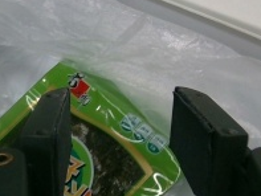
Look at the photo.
Estimate the real-world distance between the bag at x=24, y=9 and pixel x=70, y=171. Use cm. No need to be exact. 12cm
Find the distance between pixel x=70, y=171 and the camera. Use cm. No need to be exact. 16cm
From this vantage point, how far off is the bag at x=24, y=9 (cm)? No need to be exact. 20cm
Of the two, pixel x=251, y=182 and pixel x=211, y=57, which one is farther back? Pixel x=211, y=57
Pixel x=137, y=179 and pixel x=57, y=74: which of them is farther from the lens? Pixel x=57, y=74
